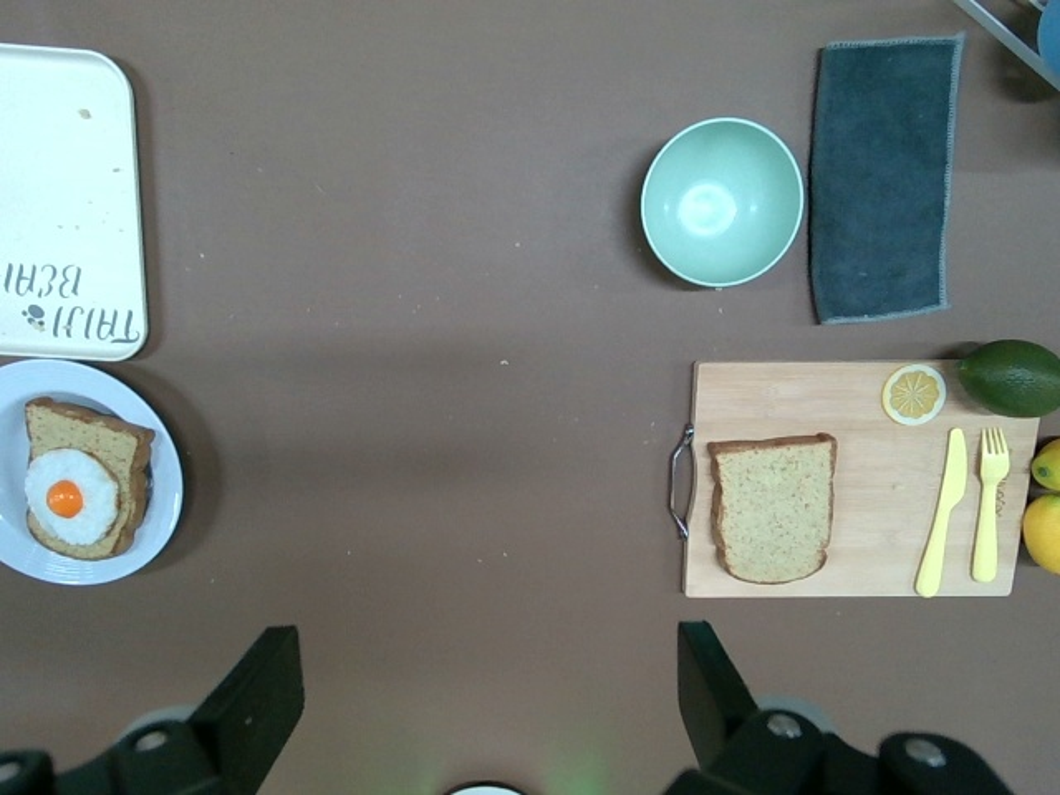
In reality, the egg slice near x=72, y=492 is 8.0 centimeters wide.
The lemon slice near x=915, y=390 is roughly 5.7 centimeters across.
